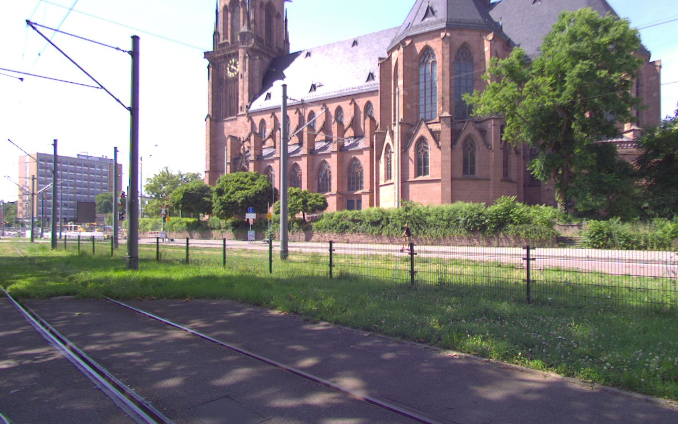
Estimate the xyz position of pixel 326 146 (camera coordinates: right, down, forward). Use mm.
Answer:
(-1829, -9366, 64572)

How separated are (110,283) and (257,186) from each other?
39935 mm

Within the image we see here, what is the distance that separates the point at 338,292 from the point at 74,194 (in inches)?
2048

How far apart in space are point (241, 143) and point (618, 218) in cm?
6000

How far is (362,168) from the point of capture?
57.9 m

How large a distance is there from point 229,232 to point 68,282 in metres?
42.4

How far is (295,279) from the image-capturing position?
40.1 feet

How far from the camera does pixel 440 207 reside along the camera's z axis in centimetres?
3419

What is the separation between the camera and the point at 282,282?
442 inches

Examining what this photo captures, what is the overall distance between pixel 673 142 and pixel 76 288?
124 feet

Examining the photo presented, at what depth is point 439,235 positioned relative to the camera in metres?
33.4

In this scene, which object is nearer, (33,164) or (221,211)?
(33,164)

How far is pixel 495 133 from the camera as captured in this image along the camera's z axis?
4089cm

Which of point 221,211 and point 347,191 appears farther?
point 347,191

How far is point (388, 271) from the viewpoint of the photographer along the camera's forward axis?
14.9 meters

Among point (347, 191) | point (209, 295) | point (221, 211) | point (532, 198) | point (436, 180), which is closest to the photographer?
point (209, 295)

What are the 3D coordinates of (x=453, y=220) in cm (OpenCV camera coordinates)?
(881, 65, 3286)

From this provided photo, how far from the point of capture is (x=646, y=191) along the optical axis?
30546mm

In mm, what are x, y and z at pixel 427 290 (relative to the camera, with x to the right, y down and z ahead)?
(1933, 1678, 9384)

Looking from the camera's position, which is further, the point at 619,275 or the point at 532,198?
the point at 532,198

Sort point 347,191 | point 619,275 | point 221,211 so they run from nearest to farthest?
point 619,275 → point 221,211 → point 347,191

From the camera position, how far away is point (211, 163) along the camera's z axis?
261 feet

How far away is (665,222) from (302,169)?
43.6 meters
